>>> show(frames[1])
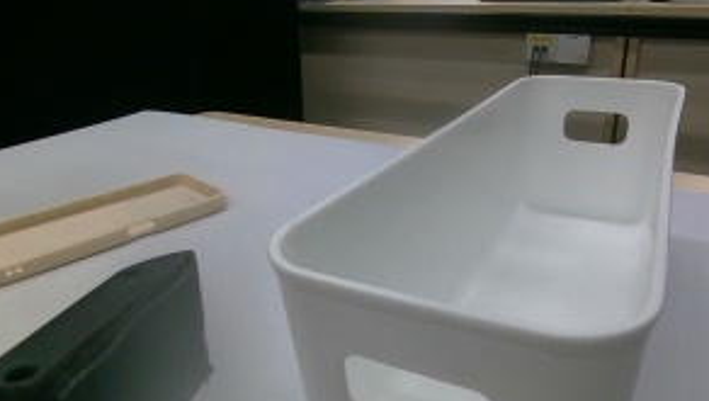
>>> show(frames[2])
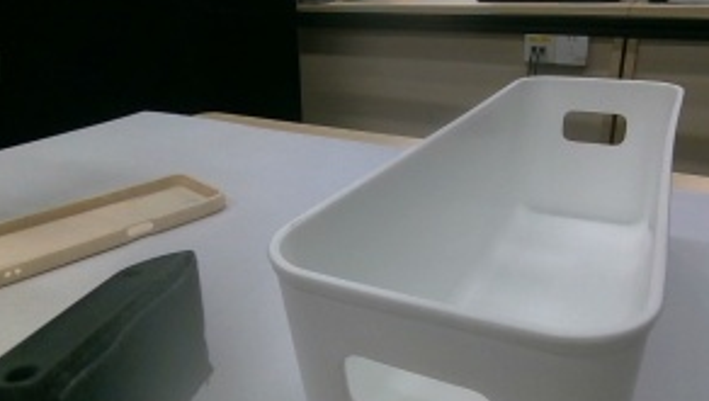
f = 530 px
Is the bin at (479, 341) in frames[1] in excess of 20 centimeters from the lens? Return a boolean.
False
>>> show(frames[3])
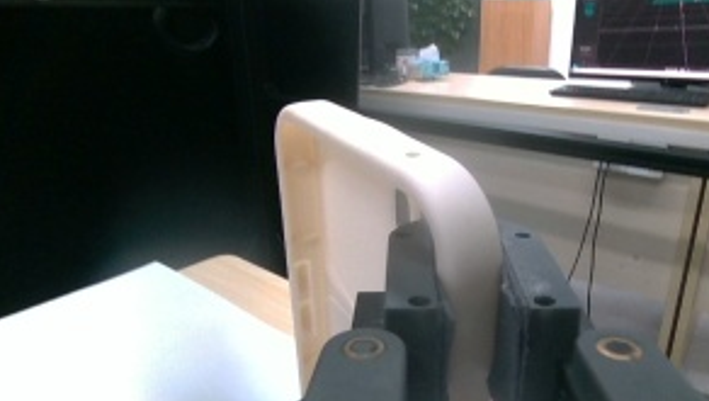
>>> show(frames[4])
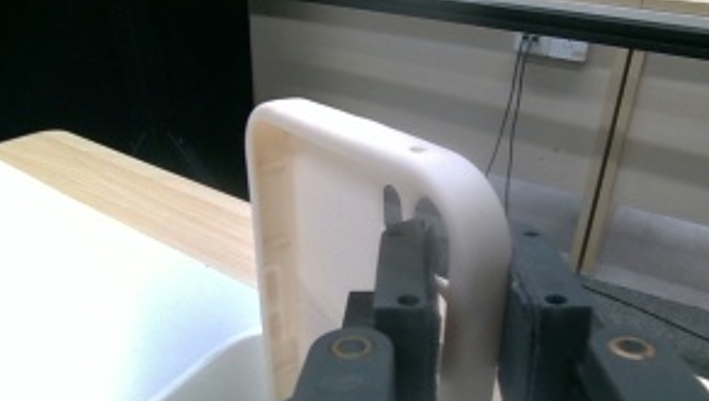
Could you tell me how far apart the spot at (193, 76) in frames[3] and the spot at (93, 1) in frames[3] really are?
They're about 31.2 centimeters apart.
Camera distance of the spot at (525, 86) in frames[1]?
Looks like 33.4 centimeters.
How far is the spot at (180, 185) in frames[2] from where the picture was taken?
That's 47.0 centimeters.
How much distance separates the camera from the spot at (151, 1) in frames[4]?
Its depth is about 144.1 centimeters.
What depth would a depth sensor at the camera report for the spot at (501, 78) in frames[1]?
It's about 154.2 centimeters away.
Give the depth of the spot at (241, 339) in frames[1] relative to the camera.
Roughly 26.4 centimeters.
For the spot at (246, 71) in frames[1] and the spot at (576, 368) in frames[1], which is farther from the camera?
That's the spot at (246, 71) in frames[1].
